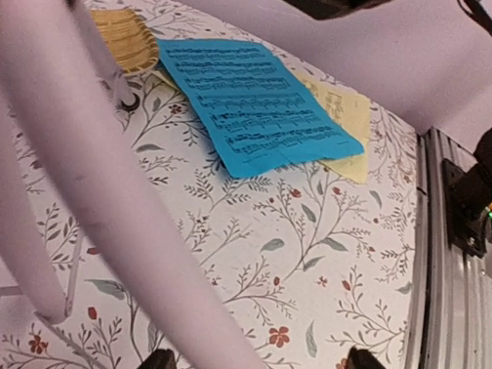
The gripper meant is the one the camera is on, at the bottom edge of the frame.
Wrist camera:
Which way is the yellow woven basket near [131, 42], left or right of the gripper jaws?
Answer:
left
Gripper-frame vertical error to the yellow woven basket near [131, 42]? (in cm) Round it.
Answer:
11 cm up
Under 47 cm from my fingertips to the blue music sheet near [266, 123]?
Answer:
yes
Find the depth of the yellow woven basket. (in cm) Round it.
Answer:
39 cm
